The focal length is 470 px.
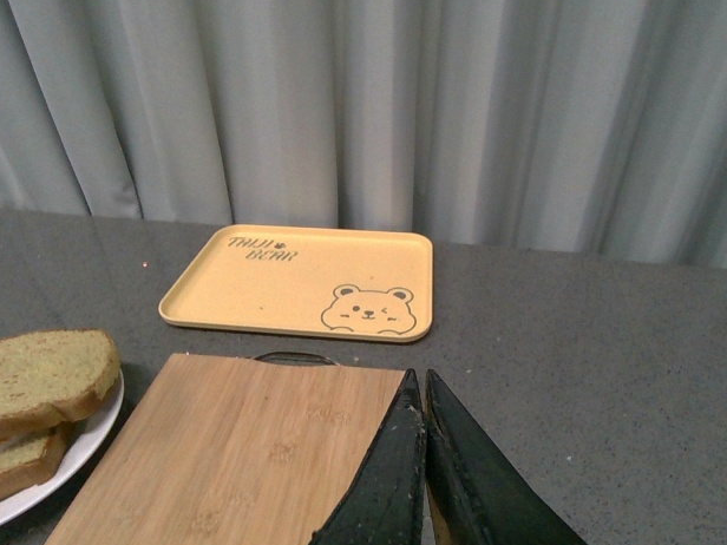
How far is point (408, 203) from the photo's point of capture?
0.679 meters

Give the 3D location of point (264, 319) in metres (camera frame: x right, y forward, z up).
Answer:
(-0.110, 0.527, -0.052)

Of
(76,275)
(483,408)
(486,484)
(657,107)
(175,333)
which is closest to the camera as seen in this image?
(486,484)

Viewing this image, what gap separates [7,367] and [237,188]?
400mm

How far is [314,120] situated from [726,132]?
0.502 m

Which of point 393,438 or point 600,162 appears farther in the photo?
point 600,162

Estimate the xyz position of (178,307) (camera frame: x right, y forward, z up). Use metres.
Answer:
(-0.215, 0.547, -0.041)

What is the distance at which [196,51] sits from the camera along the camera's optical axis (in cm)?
58.3

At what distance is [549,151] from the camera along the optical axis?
0.620 m

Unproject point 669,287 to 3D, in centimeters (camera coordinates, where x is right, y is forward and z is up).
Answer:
(38.3, 57.8, -1.8)

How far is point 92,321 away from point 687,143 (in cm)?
73.5

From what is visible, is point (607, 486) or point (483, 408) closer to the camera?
point (607, 486)

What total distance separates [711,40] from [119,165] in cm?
77.7

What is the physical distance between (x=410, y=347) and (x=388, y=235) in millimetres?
231

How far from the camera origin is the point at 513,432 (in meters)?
0.393

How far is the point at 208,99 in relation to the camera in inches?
24.48

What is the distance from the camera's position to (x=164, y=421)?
1.265ft

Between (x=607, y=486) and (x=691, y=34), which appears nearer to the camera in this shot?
(x=607, y=486)

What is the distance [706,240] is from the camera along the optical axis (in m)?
0.637

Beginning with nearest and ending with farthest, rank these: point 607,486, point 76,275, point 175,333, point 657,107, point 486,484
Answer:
point 486,484 < point 607,486 < point 175,333 < point 657,107 < point 76,275

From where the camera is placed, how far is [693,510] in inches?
13.07

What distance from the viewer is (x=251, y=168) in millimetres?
664

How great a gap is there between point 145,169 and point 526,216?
56.6 centimetres
